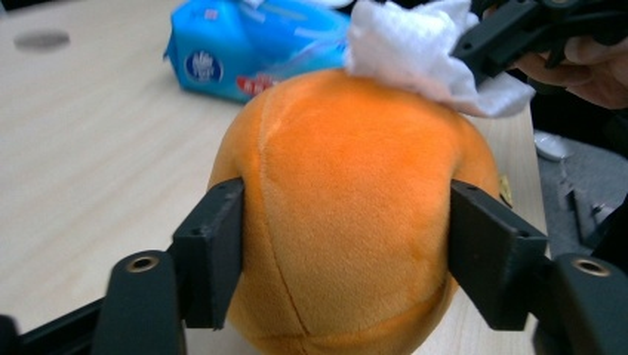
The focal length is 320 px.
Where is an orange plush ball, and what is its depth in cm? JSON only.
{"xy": [348, 215], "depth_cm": 7.8}
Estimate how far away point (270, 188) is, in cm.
8.1
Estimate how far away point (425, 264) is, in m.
0.08
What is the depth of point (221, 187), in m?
0.08
